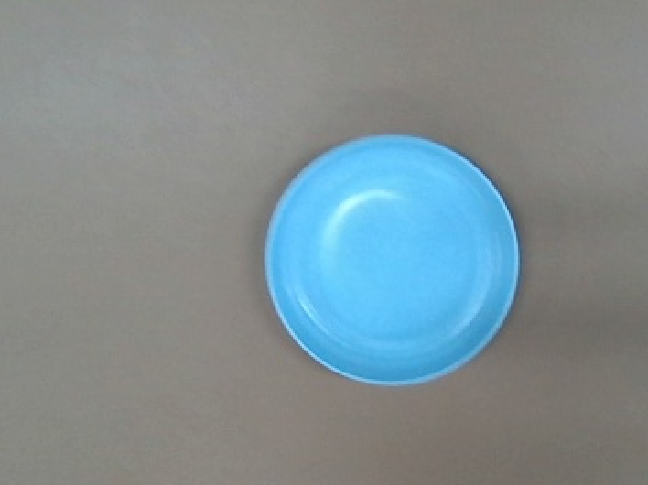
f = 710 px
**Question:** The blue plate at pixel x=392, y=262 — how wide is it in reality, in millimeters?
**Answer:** 201 millimeters.

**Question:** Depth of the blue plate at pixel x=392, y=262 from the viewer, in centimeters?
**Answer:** 58.4 centimeters.

